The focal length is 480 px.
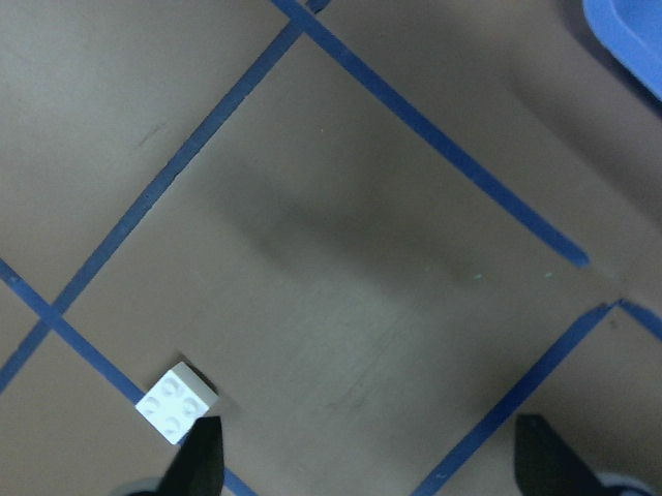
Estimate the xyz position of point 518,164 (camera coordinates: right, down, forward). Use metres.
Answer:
(0.088, -0.040, 0.228)

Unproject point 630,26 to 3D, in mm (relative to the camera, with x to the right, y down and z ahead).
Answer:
(133, -100, 214)

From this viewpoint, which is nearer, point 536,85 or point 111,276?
point 536,85

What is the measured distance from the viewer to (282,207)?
0.789 ft

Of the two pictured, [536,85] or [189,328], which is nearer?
[536,85]

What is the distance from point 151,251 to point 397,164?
134 millimetres

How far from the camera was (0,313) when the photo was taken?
260mm

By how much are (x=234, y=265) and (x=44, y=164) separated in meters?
0.11

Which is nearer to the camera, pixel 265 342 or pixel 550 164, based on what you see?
pixel 550 164

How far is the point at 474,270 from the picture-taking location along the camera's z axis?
0.23 m

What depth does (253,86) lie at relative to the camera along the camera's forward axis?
0.24 meters

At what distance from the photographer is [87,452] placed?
263 mm

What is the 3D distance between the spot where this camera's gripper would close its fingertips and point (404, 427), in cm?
9.4

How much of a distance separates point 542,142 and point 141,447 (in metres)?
0.26

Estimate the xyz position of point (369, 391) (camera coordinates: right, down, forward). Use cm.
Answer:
(1.8, 7.2, 24.5)

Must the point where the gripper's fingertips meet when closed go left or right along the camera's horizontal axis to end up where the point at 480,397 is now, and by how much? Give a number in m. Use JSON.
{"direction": "right", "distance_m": 0.061}

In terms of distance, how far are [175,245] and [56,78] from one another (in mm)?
106

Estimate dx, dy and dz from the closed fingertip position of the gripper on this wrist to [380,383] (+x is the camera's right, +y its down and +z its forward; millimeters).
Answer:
(11, 11, 84)

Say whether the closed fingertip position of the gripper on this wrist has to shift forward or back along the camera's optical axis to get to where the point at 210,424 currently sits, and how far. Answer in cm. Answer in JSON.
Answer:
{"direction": "back", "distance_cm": 2.3}

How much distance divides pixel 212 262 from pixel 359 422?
0.366 ft

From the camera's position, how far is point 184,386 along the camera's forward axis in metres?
0.25

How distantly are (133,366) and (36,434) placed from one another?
7.2 centimetres

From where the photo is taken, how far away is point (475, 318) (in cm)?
23.7

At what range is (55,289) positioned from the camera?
25.7 cm

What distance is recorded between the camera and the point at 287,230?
242mm
